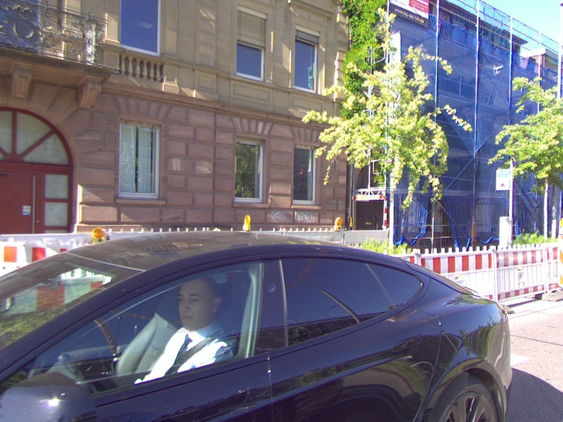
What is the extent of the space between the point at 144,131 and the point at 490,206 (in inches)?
657

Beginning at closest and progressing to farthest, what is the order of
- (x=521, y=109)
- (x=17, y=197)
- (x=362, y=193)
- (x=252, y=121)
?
1. (x=17, y=197)
2. (x=252, y=121)
3. (x=362, y=193)
4. (x=521, y=109)

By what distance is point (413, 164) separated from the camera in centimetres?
1140

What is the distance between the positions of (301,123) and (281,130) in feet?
2.88

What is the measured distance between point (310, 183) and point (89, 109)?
730 centimetres

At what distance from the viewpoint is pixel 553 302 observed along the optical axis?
844cm

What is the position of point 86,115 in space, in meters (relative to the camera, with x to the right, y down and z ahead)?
(-4.54, -2.14, 10.88)

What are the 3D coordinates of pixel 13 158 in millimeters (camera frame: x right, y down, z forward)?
(-6131, -1145, 10754)

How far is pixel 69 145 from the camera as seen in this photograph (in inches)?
445

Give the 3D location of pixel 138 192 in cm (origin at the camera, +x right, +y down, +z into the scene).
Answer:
(-367, -45, 1188)

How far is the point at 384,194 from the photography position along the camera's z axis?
1452 cm

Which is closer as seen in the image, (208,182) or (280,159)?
(208,182)

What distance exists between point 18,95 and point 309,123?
8.06 m

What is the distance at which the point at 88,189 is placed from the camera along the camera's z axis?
10932 mm

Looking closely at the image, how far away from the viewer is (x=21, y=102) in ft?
33.5

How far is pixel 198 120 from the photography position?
12.5 m

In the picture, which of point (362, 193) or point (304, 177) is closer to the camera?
point (362, 193)

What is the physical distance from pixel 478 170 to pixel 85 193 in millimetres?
14161

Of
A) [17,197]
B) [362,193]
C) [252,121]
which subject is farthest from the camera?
[362,193]

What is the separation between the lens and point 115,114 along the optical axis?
11275 millimetres

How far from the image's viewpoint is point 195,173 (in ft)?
41.0

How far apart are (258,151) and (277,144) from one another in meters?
0.71
